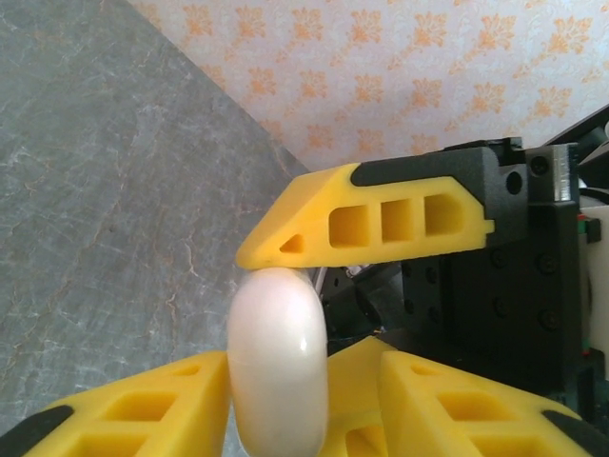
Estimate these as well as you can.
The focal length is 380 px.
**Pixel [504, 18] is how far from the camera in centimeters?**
52.7 cm

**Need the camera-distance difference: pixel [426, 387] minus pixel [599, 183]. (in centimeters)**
-12.6 cm

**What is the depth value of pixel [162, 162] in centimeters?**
45.3 cm

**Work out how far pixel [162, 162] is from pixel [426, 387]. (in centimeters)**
44.2 cm

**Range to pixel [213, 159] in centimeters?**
51.8 cm

